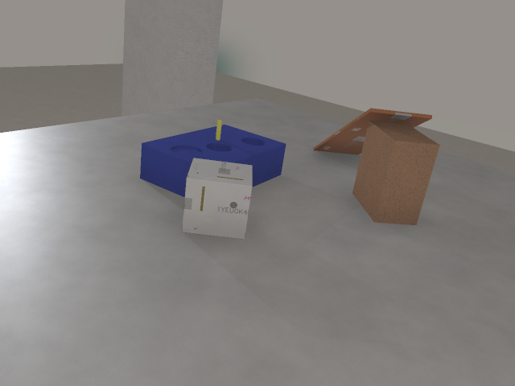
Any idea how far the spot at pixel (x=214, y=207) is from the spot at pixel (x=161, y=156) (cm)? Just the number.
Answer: 13
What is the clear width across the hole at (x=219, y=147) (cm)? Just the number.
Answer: 3
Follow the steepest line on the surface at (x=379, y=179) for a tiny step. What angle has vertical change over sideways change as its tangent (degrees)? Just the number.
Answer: 90
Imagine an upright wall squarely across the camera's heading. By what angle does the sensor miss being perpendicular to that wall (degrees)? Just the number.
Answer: 68
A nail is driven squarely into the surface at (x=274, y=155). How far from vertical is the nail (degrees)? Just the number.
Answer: 90
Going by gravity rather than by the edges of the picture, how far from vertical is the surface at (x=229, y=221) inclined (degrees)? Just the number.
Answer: 0
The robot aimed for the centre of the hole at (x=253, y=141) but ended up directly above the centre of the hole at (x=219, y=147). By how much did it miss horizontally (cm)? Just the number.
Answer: 6
